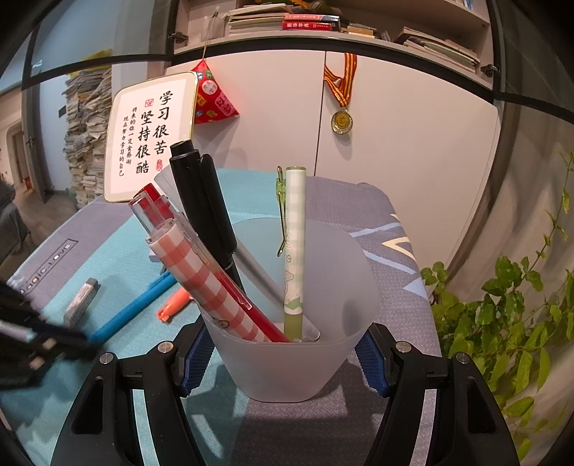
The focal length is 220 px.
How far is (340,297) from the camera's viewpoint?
0.377ft

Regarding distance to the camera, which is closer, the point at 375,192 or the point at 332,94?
the point at 375,192

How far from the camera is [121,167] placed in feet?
1.00

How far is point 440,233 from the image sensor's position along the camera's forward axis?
0.58 m

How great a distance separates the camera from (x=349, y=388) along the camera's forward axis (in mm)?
124

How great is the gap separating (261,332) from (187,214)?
0.05 m

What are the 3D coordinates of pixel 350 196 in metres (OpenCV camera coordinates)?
(0.113, -0.083, 0.366)

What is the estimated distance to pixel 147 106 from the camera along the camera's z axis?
0.29m

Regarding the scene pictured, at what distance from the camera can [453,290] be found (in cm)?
67.5

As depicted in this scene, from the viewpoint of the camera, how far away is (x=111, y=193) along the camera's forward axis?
0.31m

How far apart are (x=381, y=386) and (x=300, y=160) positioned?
597 mm

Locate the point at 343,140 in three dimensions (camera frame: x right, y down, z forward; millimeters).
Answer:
(152, -275, 521)

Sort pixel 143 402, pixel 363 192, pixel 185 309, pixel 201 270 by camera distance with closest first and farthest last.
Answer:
pixel 201 270 → pixel 143 402 → pixel 185 309 → pixel 363 192

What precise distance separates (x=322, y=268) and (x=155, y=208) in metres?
0.09

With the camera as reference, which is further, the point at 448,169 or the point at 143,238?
the point at 448,169

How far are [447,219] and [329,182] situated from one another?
0.44 meters

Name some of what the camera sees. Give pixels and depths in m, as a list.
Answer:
- frosted cup (305,358): 0.068 m
- green pen (294,247): 0.104 m
- checked pen (212,283): 0.064 m

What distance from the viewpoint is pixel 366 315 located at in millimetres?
88
